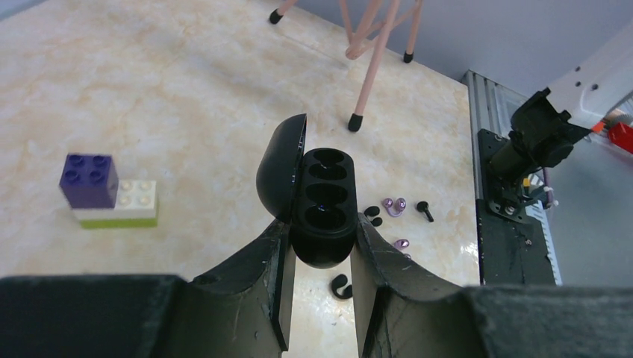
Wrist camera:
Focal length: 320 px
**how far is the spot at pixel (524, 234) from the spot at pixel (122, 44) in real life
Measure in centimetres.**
I get 65.5 cm.

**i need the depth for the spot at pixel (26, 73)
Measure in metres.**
The depth is 0.383 m.

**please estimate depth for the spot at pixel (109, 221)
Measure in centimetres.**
Estimated at 30.3 cm.

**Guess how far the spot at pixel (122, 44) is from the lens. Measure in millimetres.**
461 mm from the camera.

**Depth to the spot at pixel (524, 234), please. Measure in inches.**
Its depth is about 18.9 in.

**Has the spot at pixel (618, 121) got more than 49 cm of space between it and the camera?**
yes

